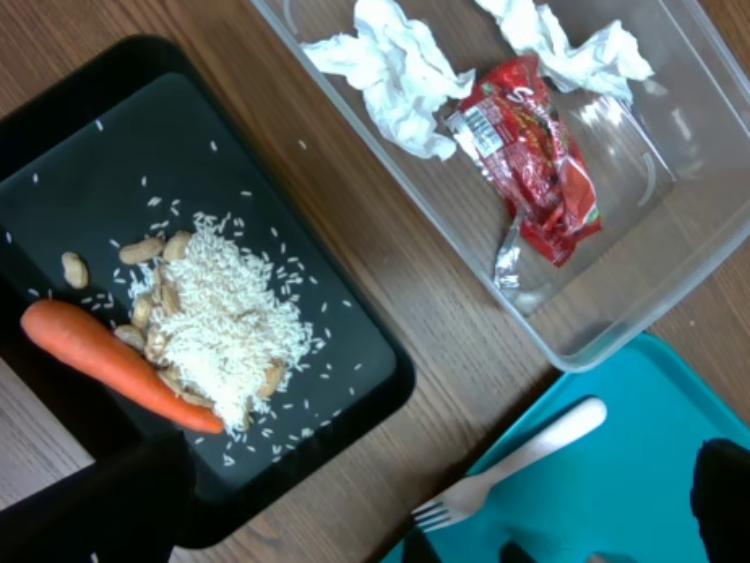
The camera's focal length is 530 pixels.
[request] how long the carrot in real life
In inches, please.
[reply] 5.2
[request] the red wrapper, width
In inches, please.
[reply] 2.4
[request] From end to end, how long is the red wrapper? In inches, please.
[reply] 4.9
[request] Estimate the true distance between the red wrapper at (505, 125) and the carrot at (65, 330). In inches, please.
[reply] 11.7
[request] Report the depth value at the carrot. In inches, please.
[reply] 12.1
